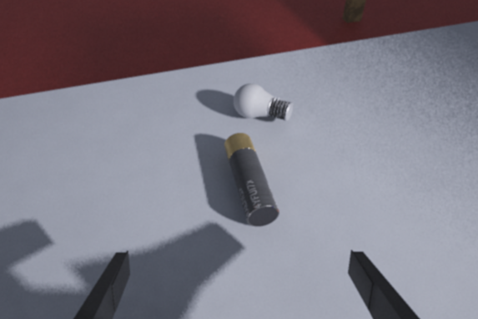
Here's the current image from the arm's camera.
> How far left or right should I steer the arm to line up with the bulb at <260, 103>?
24 millimetres to the right
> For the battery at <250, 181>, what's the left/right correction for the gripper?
10 millimetres to the right
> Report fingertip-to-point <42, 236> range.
138 millimetres
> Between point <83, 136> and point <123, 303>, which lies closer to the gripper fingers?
point <123, 303>
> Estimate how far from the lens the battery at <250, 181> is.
219 millimetres
